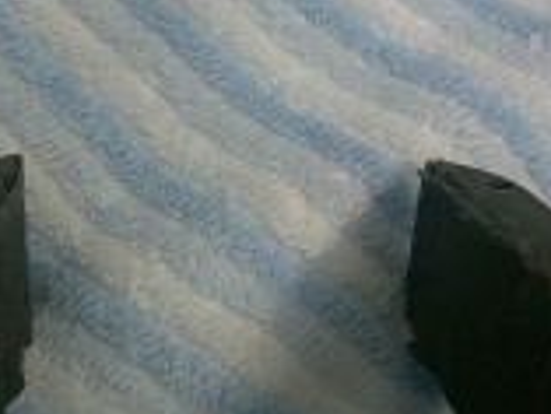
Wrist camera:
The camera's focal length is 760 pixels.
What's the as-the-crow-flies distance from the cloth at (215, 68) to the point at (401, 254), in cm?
3.5 cm
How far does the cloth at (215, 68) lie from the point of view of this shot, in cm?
10.6 cm
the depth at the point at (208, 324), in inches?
3.6 in
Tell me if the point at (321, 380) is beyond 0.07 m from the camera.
Yes
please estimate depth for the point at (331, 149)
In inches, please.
4.1 in
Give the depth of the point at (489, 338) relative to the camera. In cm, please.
8.3 cm
